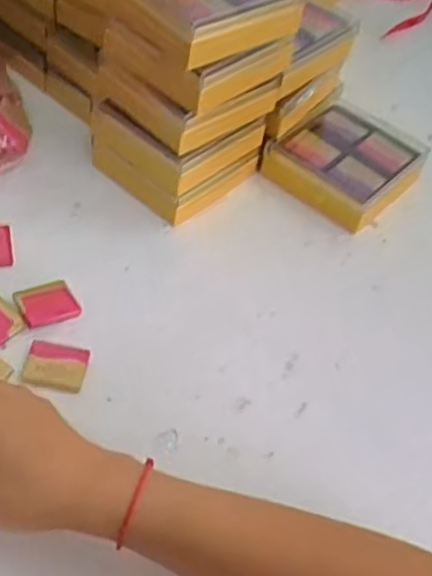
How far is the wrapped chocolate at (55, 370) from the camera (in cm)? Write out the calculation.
Opposite edges: (24, 361), (86, 373)
True span ≈ 4.1 cm
Apparent span = √((86 - 24)² + (373 - 361)²) = 63 px
Focal length ≈ 720 px
Distance from the camera = focal length × true span / apparent span = 720 × 4.1 / 63 = 46.9 cm
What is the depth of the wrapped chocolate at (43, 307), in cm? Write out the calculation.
Opposite edges: (18, 311), (74, 296)
True span ≈ 4.0 cm
Apparent span = √((74 - 18)² + (311 - 296)²) = 58 px
Distance from the camera = focal length × true span / apparent span = 720 × 4.0 / 58 = 49.7 cm
